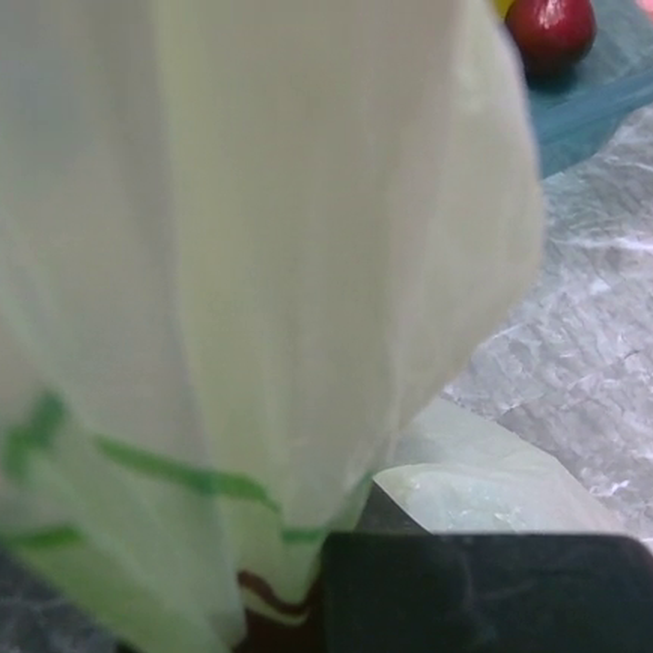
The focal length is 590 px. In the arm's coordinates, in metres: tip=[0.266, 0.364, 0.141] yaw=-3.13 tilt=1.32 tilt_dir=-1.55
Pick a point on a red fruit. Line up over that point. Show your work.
Red fruit: at (549, 27)
Spot straight below the gripper: (336, 520)
Error right in the picture ≈ 0.121 m
Error up in the picture ≈ 0.266 m
Picture right, in the arm's axes = (cos(yaw), sin(yaw)) = (cos(-3.13), sin(-3.13)) = (-1.000, -0.012)
Picture up, in the arm's axes = (-sin(yaw), cos(yaw)) = (0.012, -1.000)
Move = error right × picture right + error up × picture up = 0.121 × (-1.000, -0.012) + 0.266 × (0.012, -1.000) = (-0.118, -0.267) m
New position = tip + move = (0.266, 0.364) + (-0.118, -0.267) = (0.148, 0.097) m
Distance to move = √((-0.118)² + (-0.267)²) = 0.292 m
Lined up before the move (within 0.02 m)? 0.292 ≥ 0.02, so no
